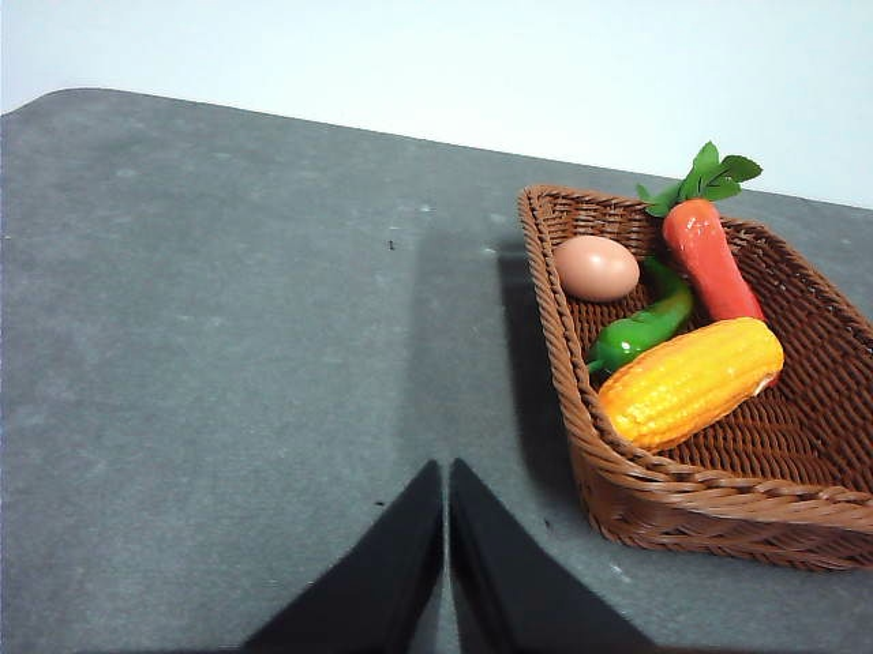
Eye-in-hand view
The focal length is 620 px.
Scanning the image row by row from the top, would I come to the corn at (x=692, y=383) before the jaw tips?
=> yes
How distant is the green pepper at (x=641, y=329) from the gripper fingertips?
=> 25.2 cm
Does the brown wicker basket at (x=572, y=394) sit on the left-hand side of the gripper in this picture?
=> no
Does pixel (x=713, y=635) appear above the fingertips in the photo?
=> no
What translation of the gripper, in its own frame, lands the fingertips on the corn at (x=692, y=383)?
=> 11.4 cm to the right, 5.6 cm down, 15.9 cm forward
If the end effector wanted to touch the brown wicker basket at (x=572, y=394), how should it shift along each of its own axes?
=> 4.9 cm to the right, 4.0 cm down, 11.7 cm forward
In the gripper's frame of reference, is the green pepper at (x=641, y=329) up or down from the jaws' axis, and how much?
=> 5.2 cm down
